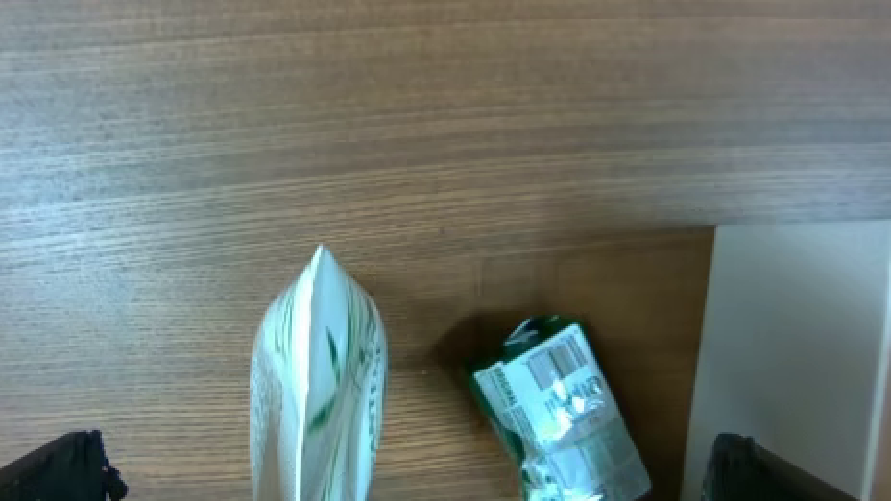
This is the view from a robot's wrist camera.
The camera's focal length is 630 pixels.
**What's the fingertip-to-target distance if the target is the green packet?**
18.6 cm

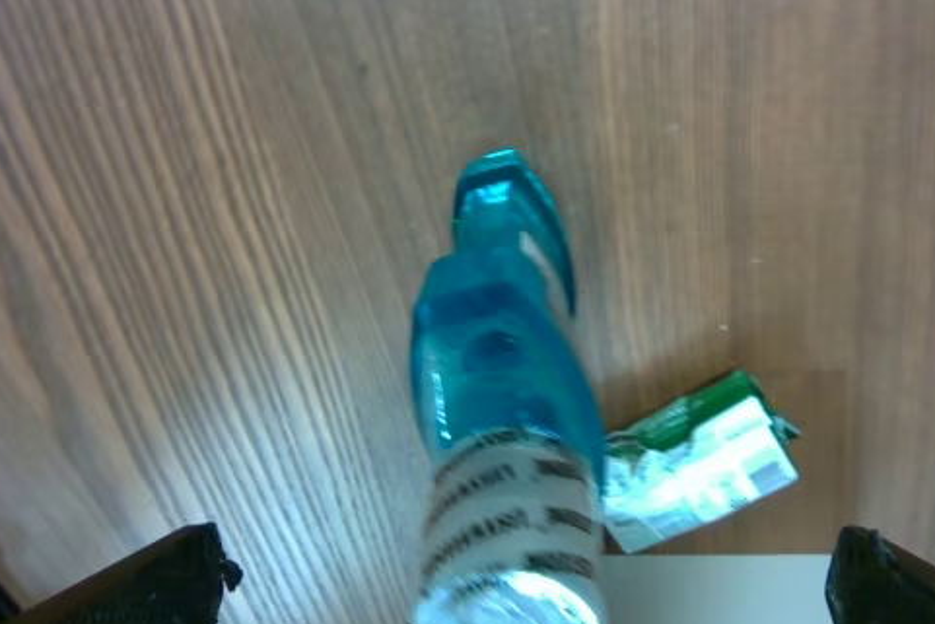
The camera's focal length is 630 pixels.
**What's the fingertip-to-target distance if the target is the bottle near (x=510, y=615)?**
1.0 cm

